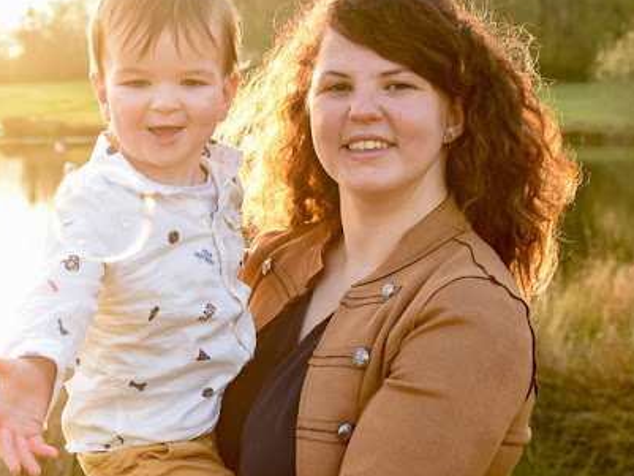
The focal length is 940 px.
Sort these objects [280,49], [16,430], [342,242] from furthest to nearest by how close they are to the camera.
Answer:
[280,49]
[342,242]
[16,430]

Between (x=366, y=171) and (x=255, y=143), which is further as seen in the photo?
(x=255, y=143)

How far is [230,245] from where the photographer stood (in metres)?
2.20

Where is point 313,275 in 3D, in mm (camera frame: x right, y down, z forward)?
(-7, 89, 2195)

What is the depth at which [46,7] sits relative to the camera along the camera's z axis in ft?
48.7

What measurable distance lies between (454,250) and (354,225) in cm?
36

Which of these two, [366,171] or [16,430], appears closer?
[16,430]

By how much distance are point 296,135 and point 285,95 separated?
0.39 feet

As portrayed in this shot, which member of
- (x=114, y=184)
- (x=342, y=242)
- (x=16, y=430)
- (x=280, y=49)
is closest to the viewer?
(x=16, y=430)

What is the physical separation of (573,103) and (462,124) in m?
31.8

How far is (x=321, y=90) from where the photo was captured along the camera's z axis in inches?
81.8

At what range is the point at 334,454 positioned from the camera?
5.69 ft

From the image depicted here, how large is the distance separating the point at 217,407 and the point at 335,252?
19.2 inches

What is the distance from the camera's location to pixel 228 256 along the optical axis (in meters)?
2.17

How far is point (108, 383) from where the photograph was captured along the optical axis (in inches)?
78.2

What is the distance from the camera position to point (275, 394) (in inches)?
76.0

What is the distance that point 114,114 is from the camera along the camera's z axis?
201cm

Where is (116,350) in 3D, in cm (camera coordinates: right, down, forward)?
(-43, 24, 199)

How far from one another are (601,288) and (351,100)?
6.08m

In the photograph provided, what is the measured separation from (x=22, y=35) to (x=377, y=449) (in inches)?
902

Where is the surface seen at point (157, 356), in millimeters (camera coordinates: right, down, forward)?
(-342, 254, 2000)

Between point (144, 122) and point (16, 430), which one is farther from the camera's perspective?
point (144, 122)

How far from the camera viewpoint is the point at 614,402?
5553 mm
